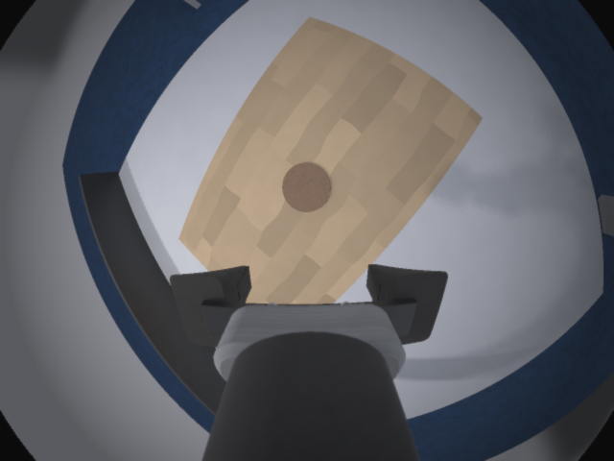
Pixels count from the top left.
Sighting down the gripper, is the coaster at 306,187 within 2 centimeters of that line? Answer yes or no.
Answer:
No.
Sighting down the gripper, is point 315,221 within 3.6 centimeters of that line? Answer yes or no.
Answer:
Yes.
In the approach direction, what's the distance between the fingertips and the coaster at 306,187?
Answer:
Approximately 25 centimeters.
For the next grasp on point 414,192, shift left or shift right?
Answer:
Right.
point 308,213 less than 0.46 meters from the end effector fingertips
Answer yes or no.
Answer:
Yes.
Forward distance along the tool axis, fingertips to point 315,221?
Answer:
Roughly 24 centimeters ahead of the tips.
